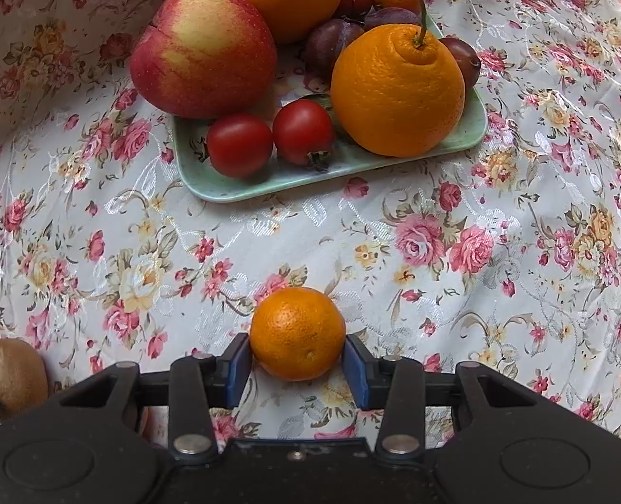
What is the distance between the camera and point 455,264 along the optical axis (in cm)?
17.4

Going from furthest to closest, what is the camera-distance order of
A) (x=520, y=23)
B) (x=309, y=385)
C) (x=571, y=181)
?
(x=520, y=23) > (x=571, y=181) > (x=309, y=385)

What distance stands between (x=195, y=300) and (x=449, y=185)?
0.484ft

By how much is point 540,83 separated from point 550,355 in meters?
0.192

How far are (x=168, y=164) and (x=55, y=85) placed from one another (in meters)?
0.124

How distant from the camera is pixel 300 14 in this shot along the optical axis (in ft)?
0.538

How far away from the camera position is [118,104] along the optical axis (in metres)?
0.187

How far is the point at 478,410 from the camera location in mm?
65

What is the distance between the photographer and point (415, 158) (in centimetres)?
17.8

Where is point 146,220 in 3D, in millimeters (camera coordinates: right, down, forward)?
(-90, -18, 180)

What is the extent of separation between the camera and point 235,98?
0.154 metres

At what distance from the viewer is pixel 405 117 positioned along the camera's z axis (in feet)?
0.471

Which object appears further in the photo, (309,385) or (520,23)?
(520,23)

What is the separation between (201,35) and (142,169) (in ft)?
0.298

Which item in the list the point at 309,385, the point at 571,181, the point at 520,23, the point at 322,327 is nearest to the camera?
the point at 322,327

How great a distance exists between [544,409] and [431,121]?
0.128 m

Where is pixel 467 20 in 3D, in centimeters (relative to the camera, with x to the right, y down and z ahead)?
(12.4, -18.1, 21.4)

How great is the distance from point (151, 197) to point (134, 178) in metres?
0.018

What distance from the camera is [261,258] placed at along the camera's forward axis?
0.177 meters

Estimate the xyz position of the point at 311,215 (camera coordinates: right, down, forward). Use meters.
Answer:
(0.000, -0.019, 0.182)

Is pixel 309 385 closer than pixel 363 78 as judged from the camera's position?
No

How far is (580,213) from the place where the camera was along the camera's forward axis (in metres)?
0.182
